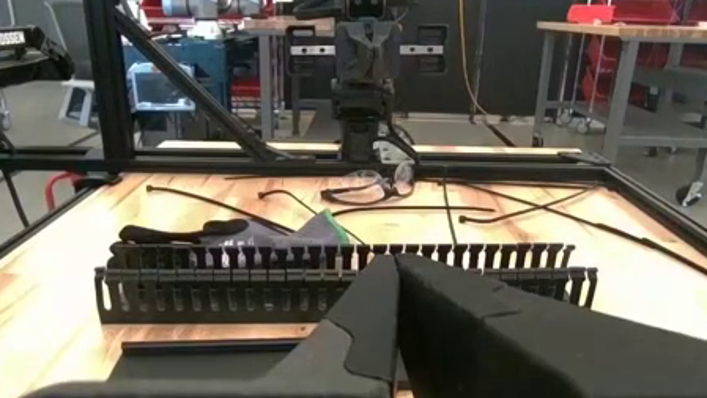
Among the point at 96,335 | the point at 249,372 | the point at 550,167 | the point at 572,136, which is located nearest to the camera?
the point at 249,372

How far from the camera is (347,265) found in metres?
0.413

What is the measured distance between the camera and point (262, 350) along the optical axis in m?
0.381

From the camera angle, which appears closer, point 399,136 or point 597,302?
point 597,302

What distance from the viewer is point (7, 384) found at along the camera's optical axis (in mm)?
347

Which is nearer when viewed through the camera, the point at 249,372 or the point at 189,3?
the point at 249,372

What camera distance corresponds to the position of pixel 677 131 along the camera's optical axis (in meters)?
3.136

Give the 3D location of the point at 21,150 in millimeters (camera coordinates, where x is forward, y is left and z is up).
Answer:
(788, 526, 77)

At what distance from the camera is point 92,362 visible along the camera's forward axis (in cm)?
36.8

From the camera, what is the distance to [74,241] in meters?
0.544

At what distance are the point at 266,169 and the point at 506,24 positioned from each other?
14.505 feet

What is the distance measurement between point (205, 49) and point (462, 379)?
262.3 cm

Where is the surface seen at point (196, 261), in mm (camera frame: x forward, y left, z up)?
(411, 128, -51)

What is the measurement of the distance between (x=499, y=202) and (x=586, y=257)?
16.2cm

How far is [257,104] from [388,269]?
315.4 cm

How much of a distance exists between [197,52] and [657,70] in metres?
3.012

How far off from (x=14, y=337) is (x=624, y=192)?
72.7 centimetres

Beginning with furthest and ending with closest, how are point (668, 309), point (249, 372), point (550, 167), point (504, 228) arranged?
1. point (550, 167)
2. point (504, 228)
3. point (668, 309)
4. point (249, 372)

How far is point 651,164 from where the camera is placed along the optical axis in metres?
3.579

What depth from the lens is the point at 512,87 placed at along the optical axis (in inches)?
189.00

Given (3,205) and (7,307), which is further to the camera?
(3,205)

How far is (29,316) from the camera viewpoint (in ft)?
1.365

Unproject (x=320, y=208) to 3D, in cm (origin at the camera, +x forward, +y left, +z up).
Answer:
(64.6, 4.2, -1.2)
